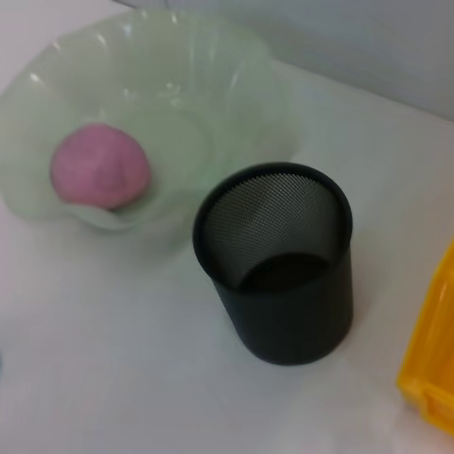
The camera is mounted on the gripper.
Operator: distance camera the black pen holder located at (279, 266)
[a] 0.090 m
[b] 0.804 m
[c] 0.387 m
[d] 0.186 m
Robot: [c] 0.387 m
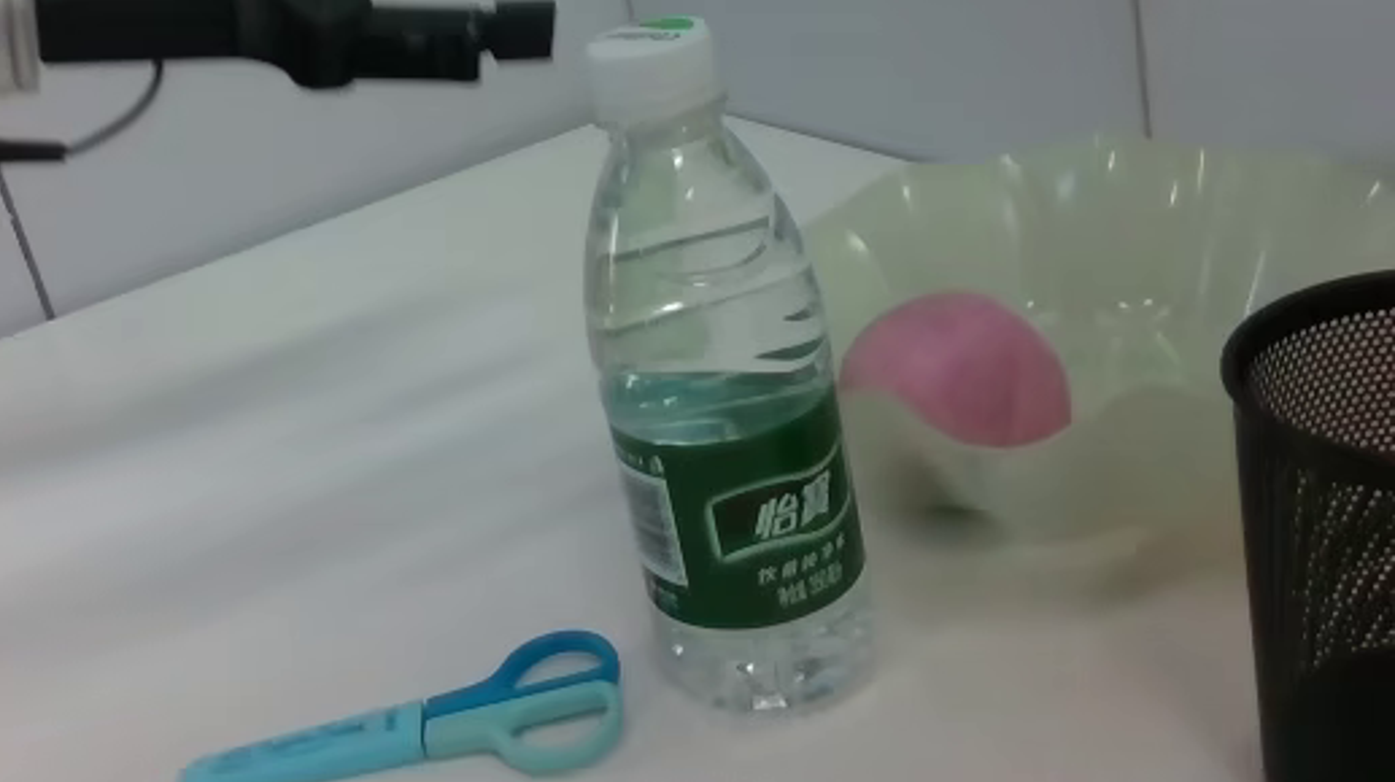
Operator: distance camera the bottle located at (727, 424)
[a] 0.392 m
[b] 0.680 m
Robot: [a] 0.392 m
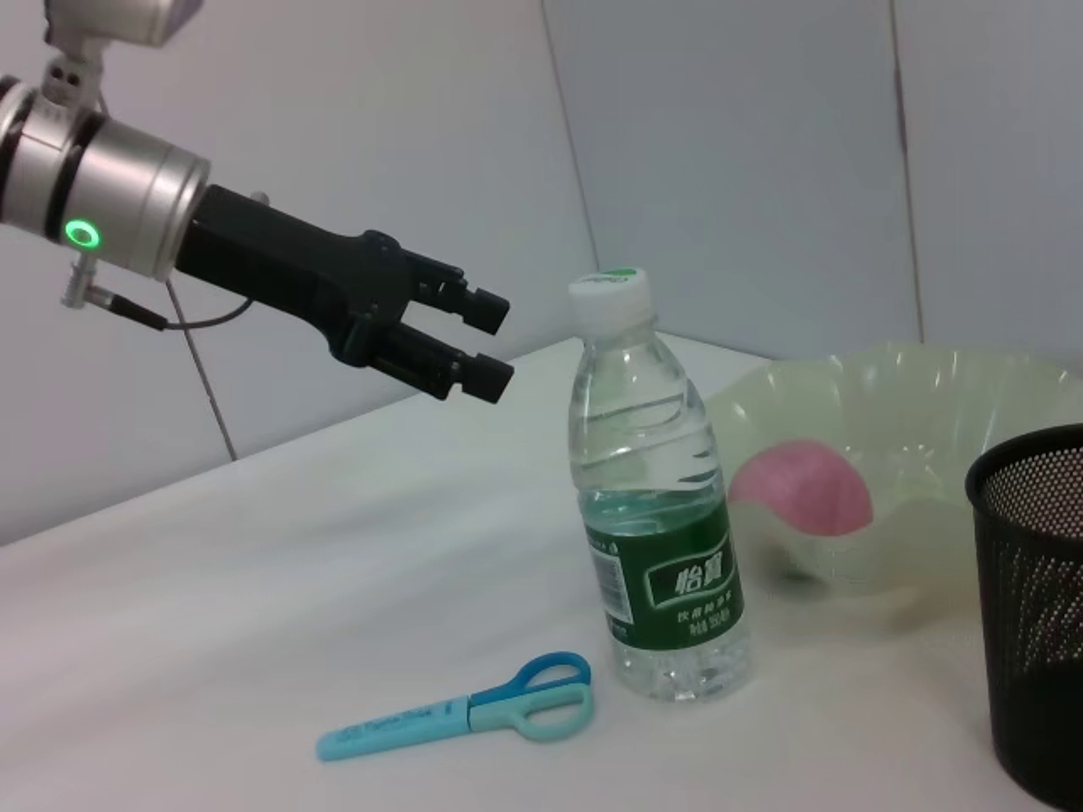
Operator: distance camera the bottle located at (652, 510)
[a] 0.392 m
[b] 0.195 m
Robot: [a] 0.392 m
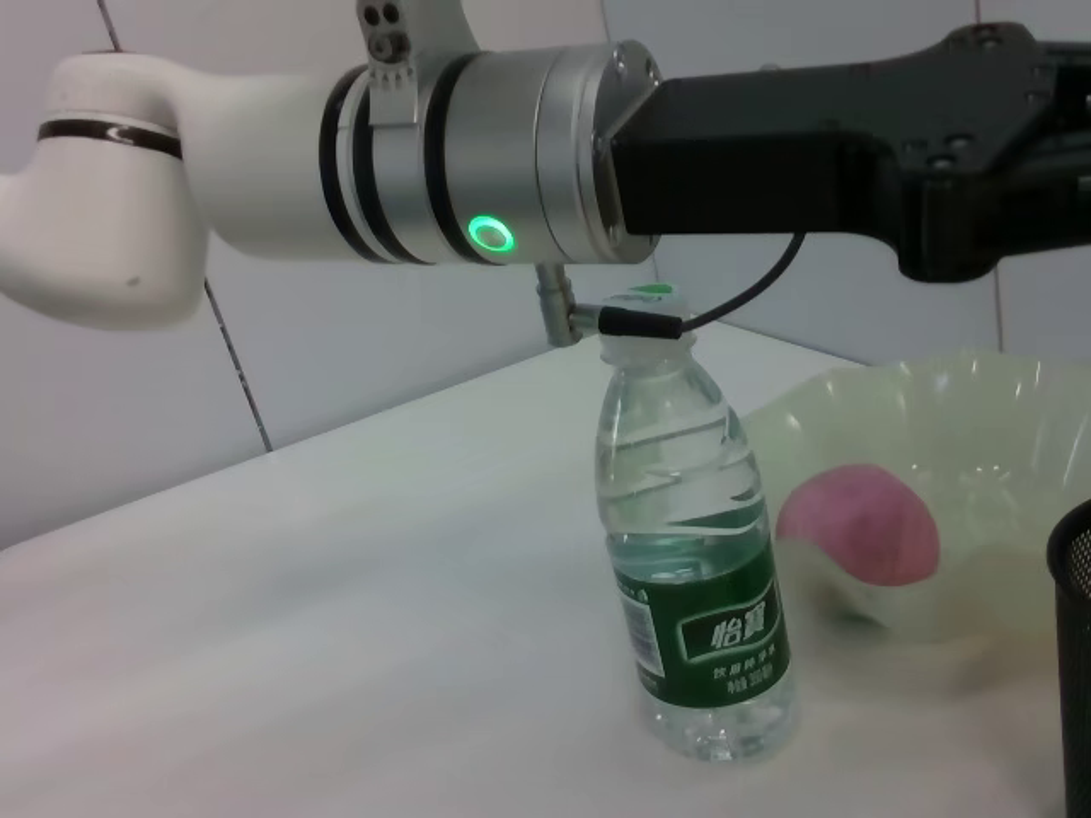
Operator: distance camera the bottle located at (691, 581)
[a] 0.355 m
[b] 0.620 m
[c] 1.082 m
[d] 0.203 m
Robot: [a] 0.355 m
